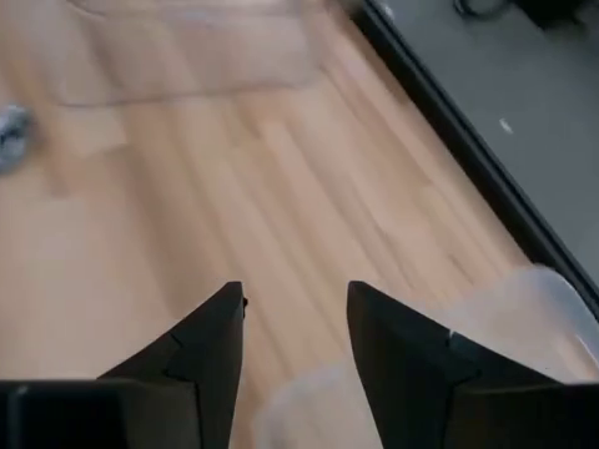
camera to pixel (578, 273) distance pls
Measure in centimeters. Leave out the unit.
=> 33.9
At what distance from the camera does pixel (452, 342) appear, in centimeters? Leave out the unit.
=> 7.4
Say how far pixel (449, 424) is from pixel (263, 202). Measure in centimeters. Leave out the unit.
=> 25.1
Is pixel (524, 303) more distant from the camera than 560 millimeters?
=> no
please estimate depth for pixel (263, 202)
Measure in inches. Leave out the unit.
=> 12.0
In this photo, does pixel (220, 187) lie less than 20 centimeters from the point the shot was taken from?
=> no
